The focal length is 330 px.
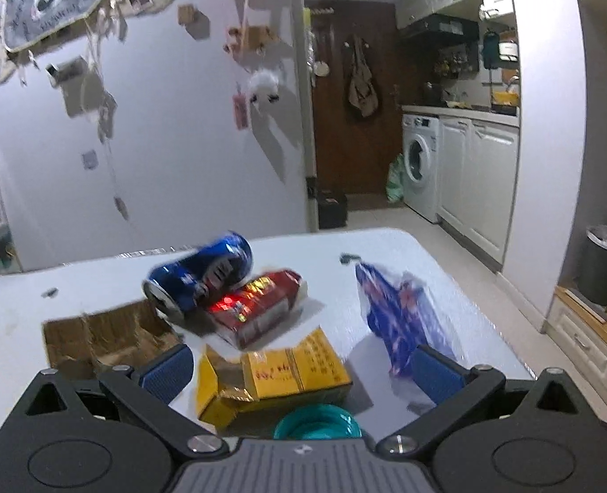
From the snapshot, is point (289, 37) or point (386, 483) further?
point (289, 37)

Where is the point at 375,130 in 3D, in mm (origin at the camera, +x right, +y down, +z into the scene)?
(672, -1110, 2956)

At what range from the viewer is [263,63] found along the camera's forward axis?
819 millimetres

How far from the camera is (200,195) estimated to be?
0.955m

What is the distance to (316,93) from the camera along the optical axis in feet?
9.067

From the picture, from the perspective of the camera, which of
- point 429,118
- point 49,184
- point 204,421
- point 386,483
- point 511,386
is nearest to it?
point 386,483

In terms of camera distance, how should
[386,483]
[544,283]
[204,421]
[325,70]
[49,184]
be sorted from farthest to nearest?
1. [325,70]
2. [544,283]
3. [49,184]
4. [204,421]
5. [386,483]

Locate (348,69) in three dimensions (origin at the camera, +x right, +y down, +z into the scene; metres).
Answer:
(0.408, -1.631, 2.718)

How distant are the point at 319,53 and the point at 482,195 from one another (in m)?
1.909

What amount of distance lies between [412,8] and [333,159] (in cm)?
162.8

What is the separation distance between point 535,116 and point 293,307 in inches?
59.40

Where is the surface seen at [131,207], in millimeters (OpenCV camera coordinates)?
(-542, -132, 943)

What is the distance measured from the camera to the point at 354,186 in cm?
315.1

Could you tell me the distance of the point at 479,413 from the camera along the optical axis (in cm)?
7.1

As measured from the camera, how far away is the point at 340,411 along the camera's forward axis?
181mm

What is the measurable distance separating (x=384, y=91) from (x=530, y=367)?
2.637 meters

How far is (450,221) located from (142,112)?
206.5cm

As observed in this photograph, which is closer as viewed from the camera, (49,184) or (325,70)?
(49,184)

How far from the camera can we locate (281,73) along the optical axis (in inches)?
32.91

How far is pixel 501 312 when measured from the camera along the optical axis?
1419 mm

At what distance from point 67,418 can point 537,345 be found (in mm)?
1617

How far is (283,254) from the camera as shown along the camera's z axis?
426 millimetres

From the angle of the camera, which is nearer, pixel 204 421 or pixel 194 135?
pixel 204 421
